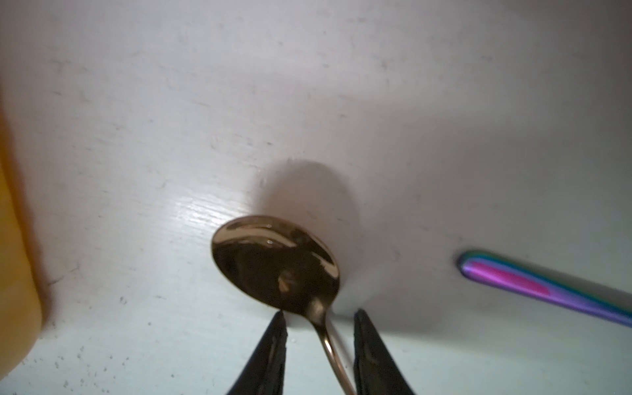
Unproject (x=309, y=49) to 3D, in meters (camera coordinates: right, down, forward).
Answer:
(-0.001, -0.039, 0.062)

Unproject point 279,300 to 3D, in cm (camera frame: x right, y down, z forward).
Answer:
(-1.3, 3.6, 8.2)

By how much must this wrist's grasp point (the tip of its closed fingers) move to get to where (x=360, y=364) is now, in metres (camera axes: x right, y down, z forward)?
(0.017, 0.009, -0.010)

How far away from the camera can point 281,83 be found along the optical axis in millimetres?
66

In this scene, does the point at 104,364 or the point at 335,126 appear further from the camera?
the point at 104,364

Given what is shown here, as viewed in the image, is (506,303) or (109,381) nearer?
(506,303)

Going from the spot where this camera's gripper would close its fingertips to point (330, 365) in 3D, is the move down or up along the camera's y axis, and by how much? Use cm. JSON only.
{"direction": "down", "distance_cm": 2.2}

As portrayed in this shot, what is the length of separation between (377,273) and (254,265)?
0.151ft

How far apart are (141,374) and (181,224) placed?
0.09 metres

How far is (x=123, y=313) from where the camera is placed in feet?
0.33

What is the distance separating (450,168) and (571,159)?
3.5cm

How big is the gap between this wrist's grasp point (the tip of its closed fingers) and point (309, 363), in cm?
2.3

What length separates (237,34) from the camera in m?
0.06

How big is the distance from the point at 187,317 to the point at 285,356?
4.6cm

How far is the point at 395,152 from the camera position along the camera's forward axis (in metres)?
0.07

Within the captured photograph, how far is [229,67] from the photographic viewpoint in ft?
0.21

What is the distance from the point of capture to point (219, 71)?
2.57 inches

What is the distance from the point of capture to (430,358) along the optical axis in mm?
96

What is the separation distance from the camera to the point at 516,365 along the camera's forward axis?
9.3 centimetres

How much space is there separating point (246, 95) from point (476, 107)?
0.07 m

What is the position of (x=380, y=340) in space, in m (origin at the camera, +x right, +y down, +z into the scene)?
(0.023, 0.047, 0.078)

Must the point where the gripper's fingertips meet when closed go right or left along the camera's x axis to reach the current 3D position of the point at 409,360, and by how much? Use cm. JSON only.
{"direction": "right", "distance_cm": 4.1}

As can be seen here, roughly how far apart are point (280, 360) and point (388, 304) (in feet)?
0.15

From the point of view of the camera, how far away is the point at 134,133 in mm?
73
